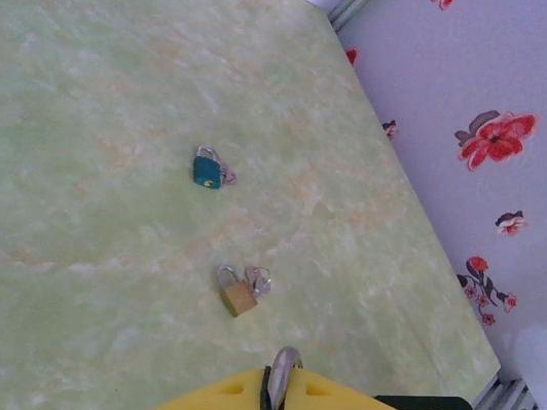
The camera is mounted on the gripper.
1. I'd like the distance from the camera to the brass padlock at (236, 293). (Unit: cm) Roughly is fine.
Somewhere near 33 centimetres.
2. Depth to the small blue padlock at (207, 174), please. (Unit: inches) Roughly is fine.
The camera is 14 inches from the small blue padlock at (207, 174).
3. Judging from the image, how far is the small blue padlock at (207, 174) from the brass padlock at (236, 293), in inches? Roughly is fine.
roughly 4 inches
